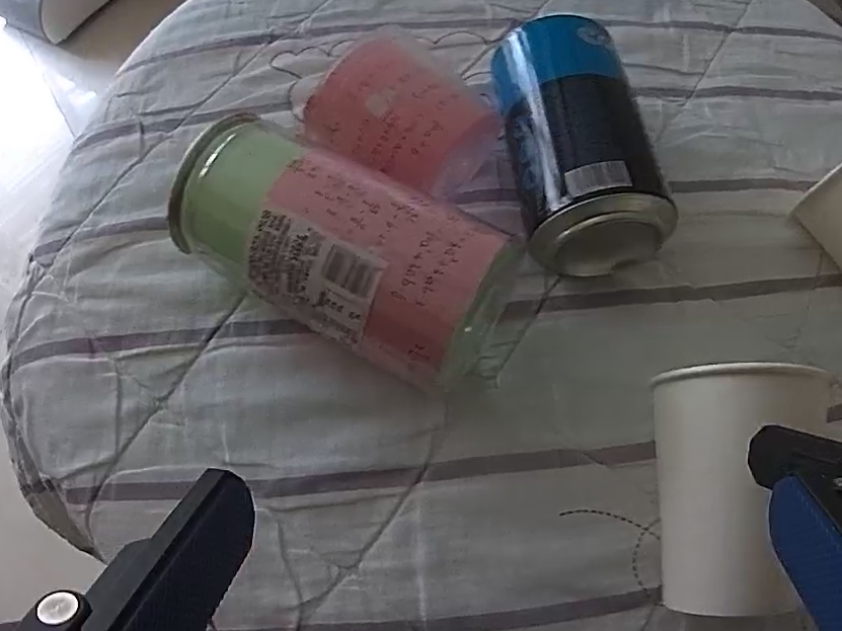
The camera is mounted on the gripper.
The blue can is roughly 6cm across.
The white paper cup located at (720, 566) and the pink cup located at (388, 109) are 22cm apart.
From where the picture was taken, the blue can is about 24cm away.
